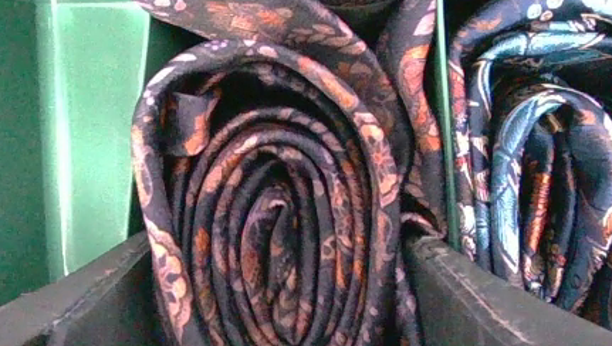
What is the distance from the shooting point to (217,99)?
0.394 ft

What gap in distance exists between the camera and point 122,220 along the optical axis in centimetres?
19.8

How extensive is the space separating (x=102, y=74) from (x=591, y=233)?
0.144 m

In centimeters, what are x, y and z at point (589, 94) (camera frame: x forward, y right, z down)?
(12.5, 5.7, -1.6)

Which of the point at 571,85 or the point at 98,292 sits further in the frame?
the point at 571,85

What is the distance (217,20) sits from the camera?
0.116 m

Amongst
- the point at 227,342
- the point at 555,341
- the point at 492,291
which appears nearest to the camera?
the point at 555,341

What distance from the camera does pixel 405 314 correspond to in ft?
0.406

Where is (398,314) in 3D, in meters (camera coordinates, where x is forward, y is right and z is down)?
(0.124, 0.019, 0.028)

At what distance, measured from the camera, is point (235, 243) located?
12.2cm

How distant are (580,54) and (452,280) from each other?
0.050 metres

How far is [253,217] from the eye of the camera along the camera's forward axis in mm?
123

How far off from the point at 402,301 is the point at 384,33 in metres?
0.055

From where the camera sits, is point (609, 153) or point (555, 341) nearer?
point (555, 341)

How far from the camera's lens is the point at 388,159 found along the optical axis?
0.372ft

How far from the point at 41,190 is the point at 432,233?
0.131m

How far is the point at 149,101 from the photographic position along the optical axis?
11.2 cm

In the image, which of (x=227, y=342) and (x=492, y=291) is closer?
(x=492, y=291)

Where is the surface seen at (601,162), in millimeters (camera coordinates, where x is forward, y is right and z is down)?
(117, 56, -2)

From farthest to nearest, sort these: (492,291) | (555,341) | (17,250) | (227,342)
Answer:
1. (17,250)
2. (227,342)
3. (492,291)
4. (555,341)

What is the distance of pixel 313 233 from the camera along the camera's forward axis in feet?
0.405

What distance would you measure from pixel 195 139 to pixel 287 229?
0.027 meters
